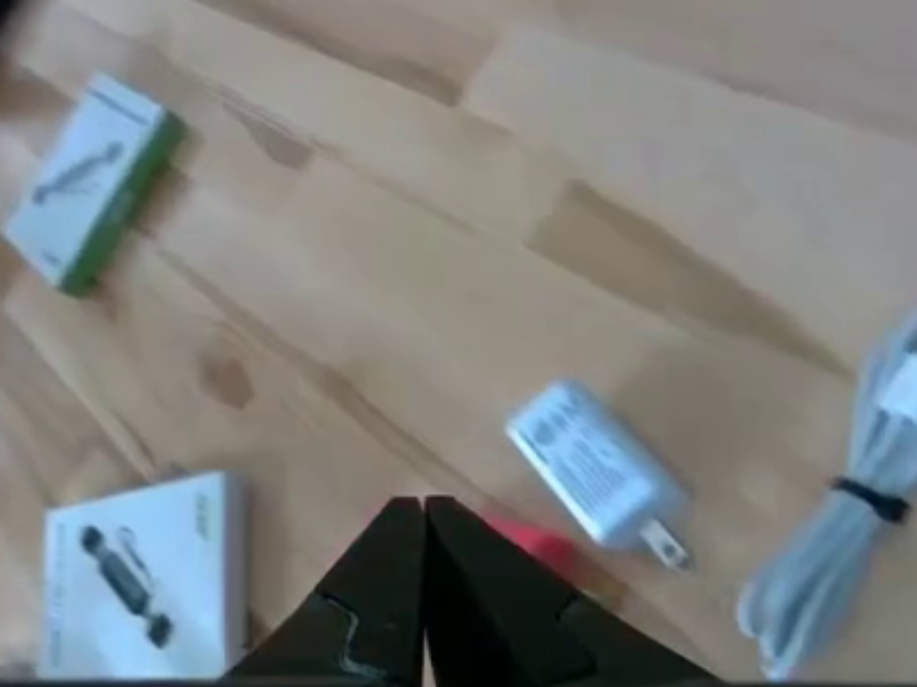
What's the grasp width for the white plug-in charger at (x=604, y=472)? 2.7 cm, roughly.
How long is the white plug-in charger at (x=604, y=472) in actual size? My estimate is 6.8 cm.
